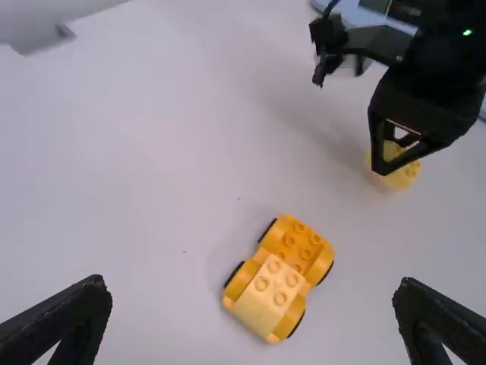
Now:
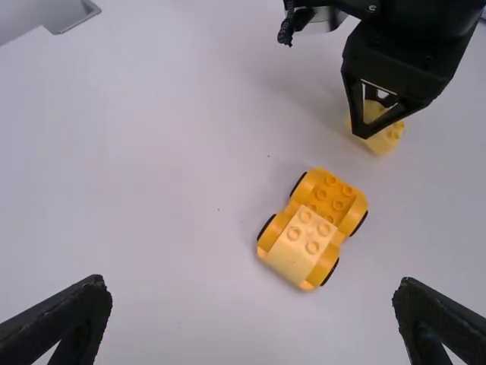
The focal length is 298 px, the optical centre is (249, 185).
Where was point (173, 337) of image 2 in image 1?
out of view
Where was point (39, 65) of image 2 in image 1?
[1, 85]
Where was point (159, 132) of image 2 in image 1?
[127, 167]
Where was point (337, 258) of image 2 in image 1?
[304, 310]
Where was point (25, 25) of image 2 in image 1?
out of view
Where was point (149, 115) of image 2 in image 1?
[118, 148]
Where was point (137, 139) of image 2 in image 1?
[103, 173]
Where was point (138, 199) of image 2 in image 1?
[99, 238]
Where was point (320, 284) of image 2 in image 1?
[287, 336]
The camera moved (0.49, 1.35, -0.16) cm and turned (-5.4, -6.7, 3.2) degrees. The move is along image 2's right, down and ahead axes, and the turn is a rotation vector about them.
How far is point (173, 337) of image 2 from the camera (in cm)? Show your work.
Same point in image 1: out of view, so can't triangulate
Depth by eye ≈ 21.9 cm
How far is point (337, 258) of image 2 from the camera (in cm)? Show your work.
Same point in image 1: (304, 310)
Lens distortion: small
Corrected for the turn = (304, 310) rotated by (5.4, 6.7, -3.2) degrees = (345, 277)
Shift in y = 277 − 258 = 19 px
Pixels from centre = 277 − 185 = 92 px
Depth = (focal length × move down − pixels from centre × move ahead) / shift = (298 × 1.35 − 92 × (-0.16)) / 19 = (402.3 − (-14.72)) / 19 = 417.02 / 19 = 21.9 cm
